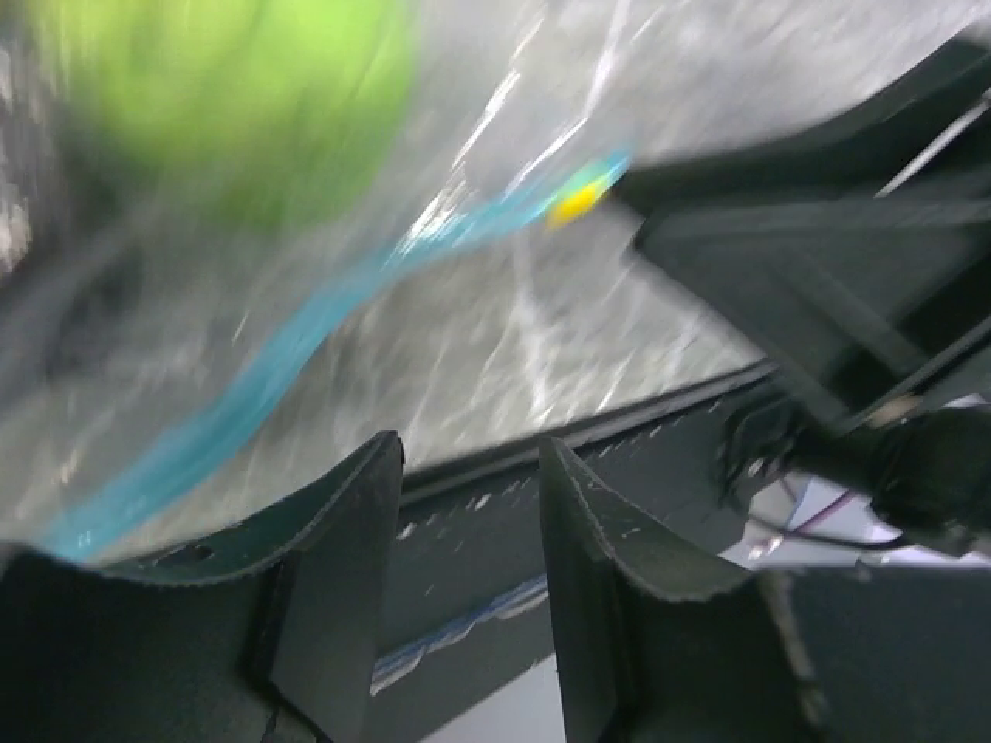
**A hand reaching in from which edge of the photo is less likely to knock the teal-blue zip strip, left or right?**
Right

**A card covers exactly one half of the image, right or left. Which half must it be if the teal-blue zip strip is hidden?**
Left

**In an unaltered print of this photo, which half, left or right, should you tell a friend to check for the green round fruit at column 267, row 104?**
Left

